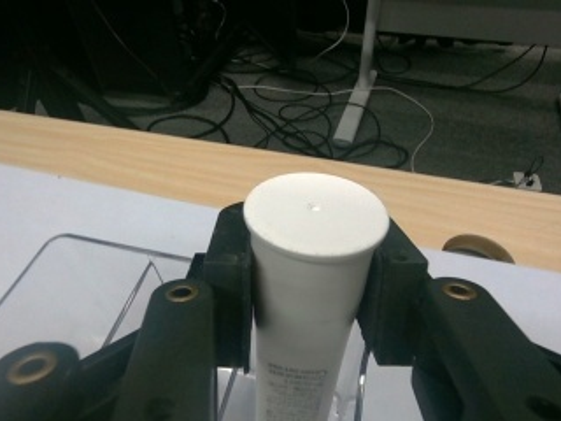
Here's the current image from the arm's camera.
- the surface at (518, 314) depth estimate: 23 cm.
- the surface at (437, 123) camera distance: 140 cm.
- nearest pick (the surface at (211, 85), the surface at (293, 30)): The surface at (293, 30).
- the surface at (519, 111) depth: 143 cm.
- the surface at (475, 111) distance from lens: 144 cm.
